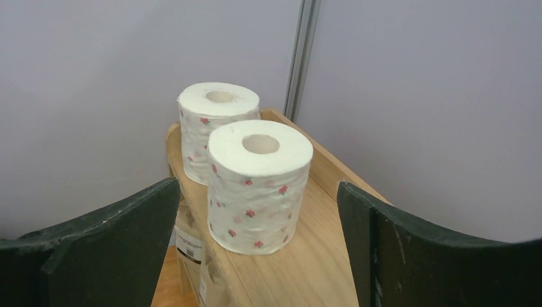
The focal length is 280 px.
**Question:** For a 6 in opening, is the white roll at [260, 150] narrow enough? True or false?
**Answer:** true

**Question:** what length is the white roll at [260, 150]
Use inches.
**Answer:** 5.9 in

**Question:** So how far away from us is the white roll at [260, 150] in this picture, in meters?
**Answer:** 0.293 m

